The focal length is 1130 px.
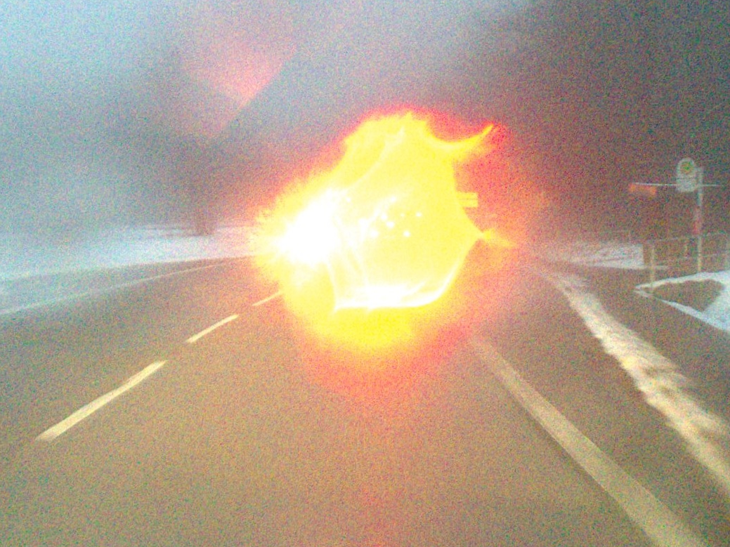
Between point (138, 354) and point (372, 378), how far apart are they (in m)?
2.84

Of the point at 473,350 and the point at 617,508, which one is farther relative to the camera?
the point at 473,350

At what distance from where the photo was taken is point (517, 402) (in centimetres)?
1001

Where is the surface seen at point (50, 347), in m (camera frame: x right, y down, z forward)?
(-3.53, 0.80, 12.71)

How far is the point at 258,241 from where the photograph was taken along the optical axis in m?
54.4

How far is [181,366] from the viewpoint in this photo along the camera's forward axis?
1152 cm

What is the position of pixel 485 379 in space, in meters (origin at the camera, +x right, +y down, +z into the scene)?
(1.22, 1.02, 11.54)

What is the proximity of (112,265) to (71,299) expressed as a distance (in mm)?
14513

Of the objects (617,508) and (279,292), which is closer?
(617,508)

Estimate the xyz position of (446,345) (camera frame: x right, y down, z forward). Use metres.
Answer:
(1.03, 0.87, 14.43)

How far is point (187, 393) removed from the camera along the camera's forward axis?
32.3ft

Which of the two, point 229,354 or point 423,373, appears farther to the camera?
point 229,354

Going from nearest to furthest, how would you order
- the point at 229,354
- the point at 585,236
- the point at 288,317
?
1. the point at 229,354
2. the point at 288,317
3. the point at 585,236

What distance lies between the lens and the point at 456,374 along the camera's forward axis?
11889mm

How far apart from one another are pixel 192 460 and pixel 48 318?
31.8 ft

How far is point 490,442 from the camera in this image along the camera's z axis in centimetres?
830

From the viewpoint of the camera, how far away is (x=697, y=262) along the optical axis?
31307mm

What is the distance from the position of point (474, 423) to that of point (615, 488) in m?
2.18

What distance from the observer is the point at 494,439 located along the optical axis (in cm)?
836

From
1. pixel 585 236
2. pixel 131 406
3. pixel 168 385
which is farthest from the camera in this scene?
pixel 585 236

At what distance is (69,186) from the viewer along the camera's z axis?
33427 millimetres

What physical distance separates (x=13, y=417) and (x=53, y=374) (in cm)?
242

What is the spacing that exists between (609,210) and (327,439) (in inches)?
1771
